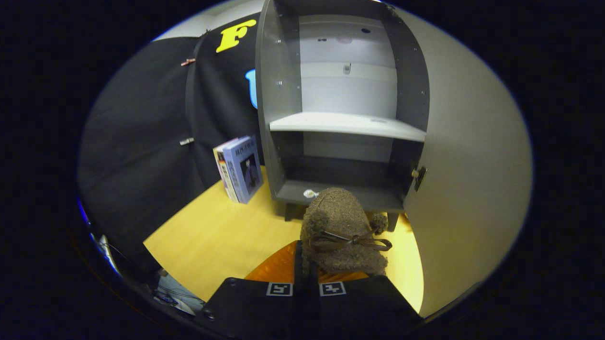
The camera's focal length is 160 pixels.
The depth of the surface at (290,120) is 34.7 centimeters.
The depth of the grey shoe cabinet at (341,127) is 27.2 centimeters.
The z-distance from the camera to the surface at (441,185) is 17.0 centimeters.
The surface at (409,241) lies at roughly 32.3 centimeters from the camera.
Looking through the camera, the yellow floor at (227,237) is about 38.4 centimeters away.
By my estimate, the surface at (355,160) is 54.9 centimeters from the camera.
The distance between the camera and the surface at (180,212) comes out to 47.4 centimeters.
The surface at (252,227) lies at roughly 42.2 centimeters from the camera.
